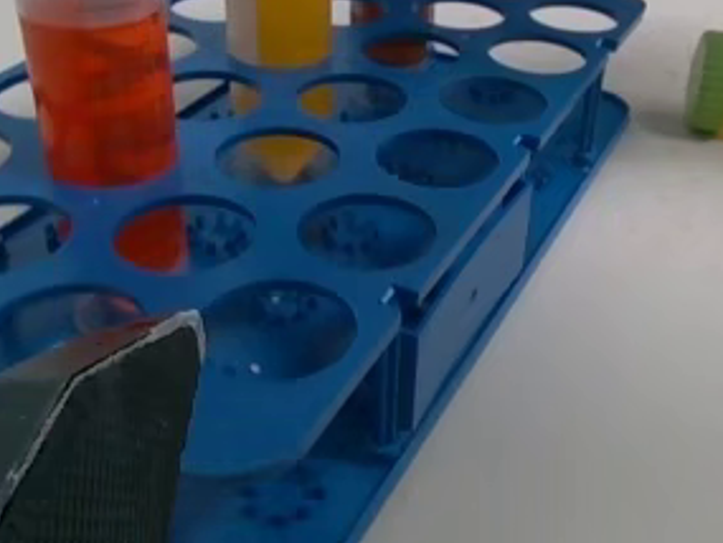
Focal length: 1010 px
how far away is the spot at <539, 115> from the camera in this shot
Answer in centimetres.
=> 25.9 cm.
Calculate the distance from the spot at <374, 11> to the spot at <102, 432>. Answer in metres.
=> 0.256 m.
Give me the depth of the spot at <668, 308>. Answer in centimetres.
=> 25.7 cm.
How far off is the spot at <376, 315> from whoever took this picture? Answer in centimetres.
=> 18.1 cm.
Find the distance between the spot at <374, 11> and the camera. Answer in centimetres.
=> 31.6 cm.
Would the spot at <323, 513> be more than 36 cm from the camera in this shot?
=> No.
